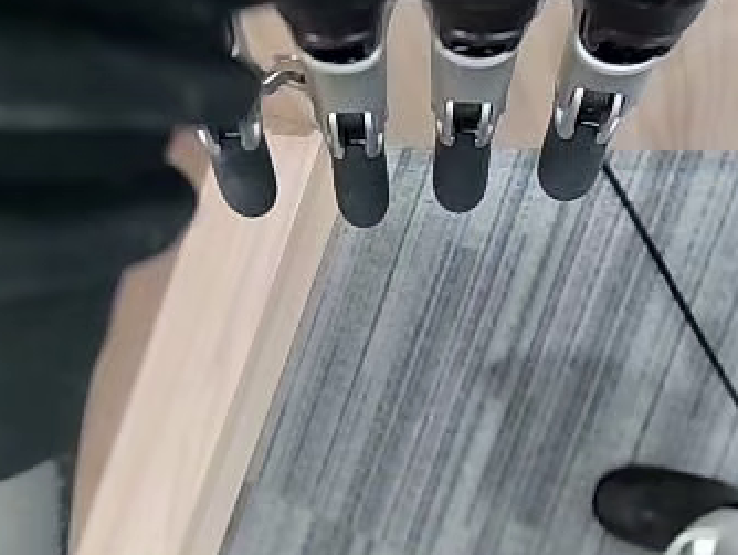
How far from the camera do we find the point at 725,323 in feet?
1.897

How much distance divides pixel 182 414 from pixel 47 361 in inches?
24.71

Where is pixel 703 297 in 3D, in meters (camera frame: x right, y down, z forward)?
(0.276, 0.018, 0.589)

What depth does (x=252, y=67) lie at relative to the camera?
74 millimetres

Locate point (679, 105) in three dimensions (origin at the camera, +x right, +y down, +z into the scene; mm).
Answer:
(209, -114, 496)

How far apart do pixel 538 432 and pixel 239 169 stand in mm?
501

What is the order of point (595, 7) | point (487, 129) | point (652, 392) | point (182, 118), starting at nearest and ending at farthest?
point (182, 118), point (595, 7), point (487, 129), point (652, 392)

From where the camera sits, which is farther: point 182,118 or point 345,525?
point 345,525

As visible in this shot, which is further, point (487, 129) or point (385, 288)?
point (385, 288)

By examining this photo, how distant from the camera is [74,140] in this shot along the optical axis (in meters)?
0.053

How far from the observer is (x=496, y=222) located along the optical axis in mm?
667

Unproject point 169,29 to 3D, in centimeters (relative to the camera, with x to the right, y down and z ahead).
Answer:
(-1.5, -1.9, 5.5)

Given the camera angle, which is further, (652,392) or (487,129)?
(652,392)

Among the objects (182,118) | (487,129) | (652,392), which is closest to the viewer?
(182,118)

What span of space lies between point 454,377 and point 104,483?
14.18 inches

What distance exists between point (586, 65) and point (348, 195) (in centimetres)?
6.9

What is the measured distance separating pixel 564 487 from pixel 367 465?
0.181m

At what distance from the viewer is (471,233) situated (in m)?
0.672

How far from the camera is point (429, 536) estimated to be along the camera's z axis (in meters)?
0.613

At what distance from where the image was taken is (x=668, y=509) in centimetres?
55.1

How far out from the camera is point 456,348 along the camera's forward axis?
649 mm

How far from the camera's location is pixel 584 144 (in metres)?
0.158

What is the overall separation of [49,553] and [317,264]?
0.640 m
